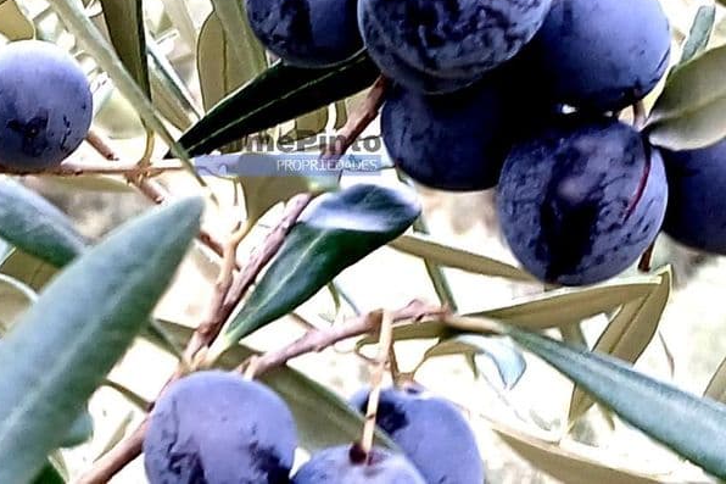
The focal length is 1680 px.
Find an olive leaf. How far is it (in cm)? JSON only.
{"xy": [325, 250], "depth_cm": 19.5}
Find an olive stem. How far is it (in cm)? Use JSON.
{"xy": [377, 384], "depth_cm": 18.6}
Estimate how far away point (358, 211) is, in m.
0.191
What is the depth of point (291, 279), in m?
0.197
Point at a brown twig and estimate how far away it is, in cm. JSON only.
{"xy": [284, 226], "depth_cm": 20.0}
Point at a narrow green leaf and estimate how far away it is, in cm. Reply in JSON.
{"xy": [67, 350], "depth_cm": 14.9}
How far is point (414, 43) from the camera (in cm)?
17.3
